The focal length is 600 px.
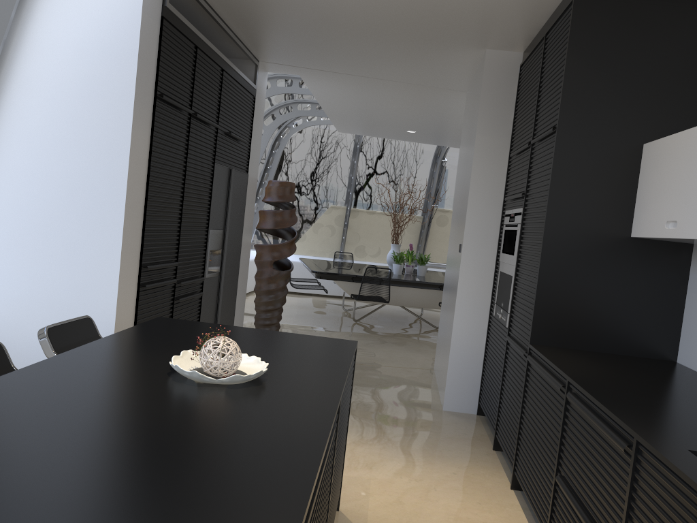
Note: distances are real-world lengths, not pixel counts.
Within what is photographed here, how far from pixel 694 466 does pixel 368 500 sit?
72.2 inches

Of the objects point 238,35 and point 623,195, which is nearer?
point 623,195

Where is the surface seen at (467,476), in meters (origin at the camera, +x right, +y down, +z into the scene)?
(0.71, 1.29, 3.61)

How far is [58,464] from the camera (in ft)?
4.13

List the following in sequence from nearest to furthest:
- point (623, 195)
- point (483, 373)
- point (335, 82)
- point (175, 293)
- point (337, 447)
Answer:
point (337, 447) → point (623, 195) → point (175, 293) → point (483, 373) → point (335, 82)

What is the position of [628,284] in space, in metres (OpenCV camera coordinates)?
(1.57, 0.13, 3.38)

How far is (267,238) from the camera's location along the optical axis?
11.6m

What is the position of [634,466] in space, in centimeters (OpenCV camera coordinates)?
(91, 65, 193)

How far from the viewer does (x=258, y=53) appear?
560cm

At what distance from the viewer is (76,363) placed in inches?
80.0

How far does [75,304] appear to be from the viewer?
11.6ft

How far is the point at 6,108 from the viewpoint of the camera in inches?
139

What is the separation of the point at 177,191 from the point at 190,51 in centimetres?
97

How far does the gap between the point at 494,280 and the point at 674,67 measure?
203 cm

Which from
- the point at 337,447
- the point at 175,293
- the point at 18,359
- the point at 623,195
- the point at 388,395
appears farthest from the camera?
the point at 388,395

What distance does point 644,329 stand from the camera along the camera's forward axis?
11.1 ft

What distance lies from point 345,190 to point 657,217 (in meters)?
8.65

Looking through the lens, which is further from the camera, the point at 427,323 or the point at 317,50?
the point at 427,323

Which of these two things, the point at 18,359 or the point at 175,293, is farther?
the point at 175,293

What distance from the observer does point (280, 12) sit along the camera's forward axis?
441 cm

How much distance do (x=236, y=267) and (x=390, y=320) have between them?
4061mm

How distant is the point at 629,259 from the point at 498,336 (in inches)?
49.5

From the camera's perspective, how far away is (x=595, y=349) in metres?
3.41
